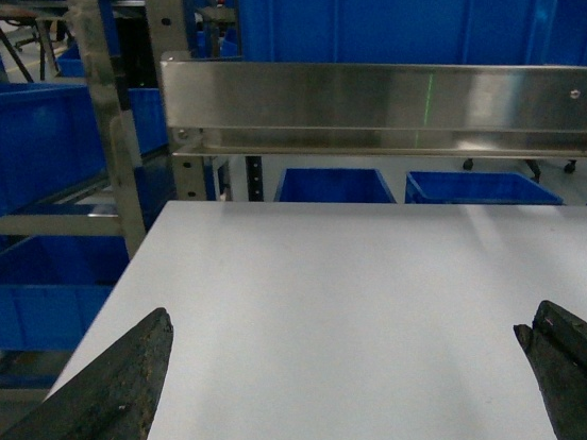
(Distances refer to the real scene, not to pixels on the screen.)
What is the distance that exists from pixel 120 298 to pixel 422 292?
28.8 cm

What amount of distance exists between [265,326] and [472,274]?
219mm

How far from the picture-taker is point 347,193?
1516 mm

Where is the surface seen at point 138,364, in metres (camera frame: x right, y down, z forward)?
(-0.029, 0.028, 0.083)

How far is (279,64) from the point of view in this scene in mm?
440

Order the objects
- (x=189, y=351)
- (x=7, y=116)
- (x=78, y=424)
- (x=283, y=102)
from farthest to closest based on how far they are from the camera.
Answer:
(x=7, y=116) > (x=283, y=102) > (x=189, y=351) > (x=78, y=424)

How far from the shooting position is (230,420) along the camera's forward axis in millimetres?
296

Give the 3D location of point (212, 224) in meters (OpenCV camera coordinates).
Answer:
(-0.098, 0.006, 0.529)

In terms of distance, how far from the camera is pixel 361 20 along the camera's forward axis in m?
0.439

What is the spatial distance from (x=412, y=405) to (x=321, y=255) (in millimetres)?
200

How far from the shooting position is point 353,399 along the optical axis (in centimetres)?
30.9

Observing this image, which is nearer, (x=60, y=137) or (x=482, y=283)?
(x=482, y=283)

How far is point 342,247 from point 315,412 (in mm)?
215

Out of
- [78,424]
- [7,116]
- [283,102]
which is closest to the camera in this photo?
[78,424]

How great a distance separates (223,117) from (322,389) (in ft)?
0.986

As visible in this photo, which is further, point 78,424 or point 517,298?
point 517,298

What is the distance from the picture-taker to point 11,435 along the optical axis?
0.216 ft

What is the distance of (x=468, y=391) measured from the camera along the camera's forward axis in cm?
31.1

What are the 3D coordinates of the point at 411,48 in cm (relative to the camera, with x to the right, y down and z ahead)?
(11.8, -17.3, 43.2)

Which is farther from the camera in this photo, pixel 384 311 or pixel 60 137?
pixel 60 137

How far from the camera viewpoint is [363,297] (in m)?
0.409

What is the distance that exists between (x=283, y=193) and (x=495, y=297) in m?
0.902

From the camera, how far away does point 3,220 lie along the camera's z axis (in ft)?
2.049
